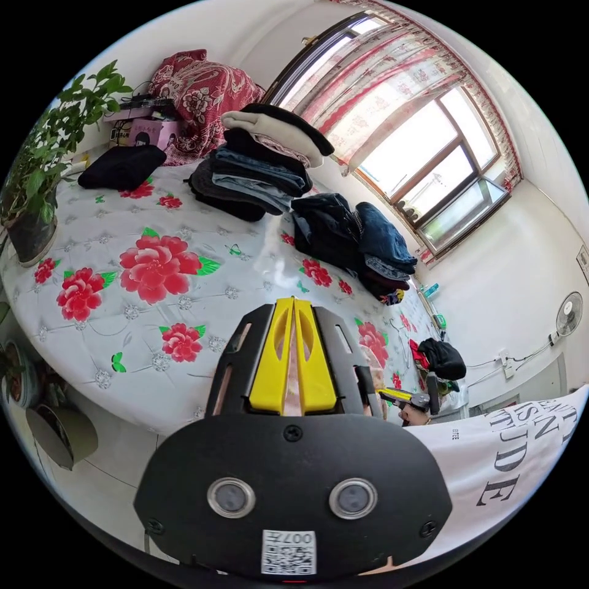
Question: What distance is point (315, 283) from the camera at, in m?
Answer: It's roughly 0.678 meters from the lens.

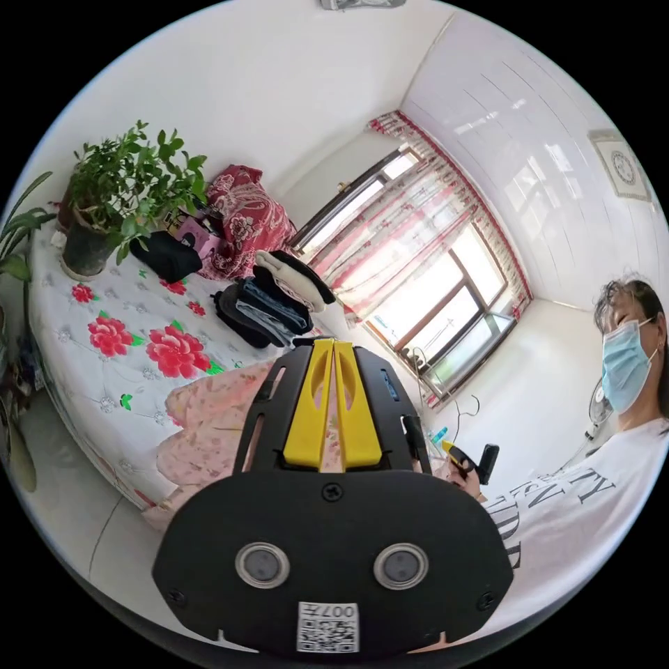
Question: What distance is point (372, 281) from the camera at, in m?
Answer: It's roughly 2.248 meters from the lens.

